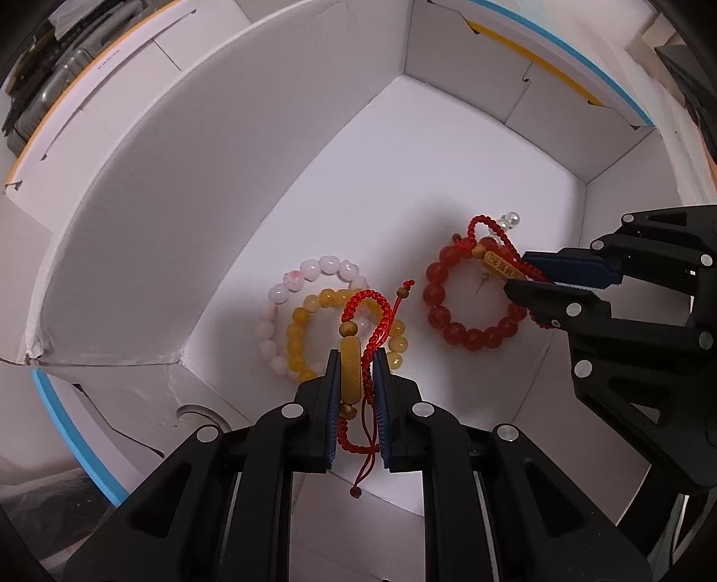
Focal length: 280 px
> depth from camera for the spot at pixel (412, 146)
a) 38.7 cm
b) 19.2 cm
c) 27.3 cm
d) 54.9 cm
b
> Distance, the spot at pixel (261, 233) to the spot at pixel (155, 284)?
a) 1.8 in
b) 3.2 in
b
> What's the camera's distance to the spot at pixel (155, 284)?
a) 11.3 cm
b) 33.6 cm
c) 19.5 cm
a
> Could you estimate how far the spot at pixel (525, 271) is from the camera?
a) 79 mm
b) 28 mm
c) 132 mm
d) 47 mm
c
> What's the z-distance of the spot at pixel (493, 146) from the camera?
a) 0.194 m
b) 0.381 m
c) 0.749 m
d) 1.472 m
a
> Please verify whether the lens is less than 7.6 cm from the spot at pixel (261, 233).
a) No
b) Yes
a
